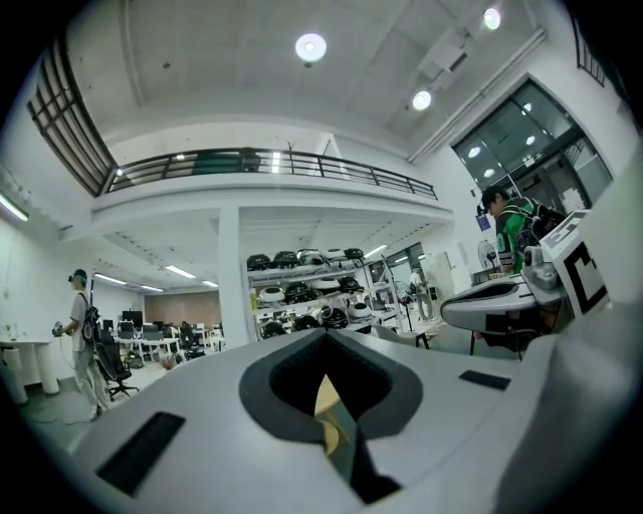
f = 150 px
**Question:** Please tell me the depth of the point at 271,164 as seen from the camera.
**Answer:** Approx. 217cm.

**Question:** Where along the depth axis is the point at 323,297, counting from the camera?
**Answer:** Approx. 172cm.

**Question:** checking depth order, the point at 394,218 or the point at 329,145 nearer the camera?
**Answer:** The point at 394,218.

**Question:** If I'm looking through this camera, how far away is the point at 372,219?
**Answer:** Approx. 317cm.

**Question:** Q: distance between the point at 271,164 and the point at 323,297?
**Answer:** Approx. 219cm.

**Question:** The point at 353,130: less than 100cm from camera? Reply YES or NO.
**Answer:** NO.

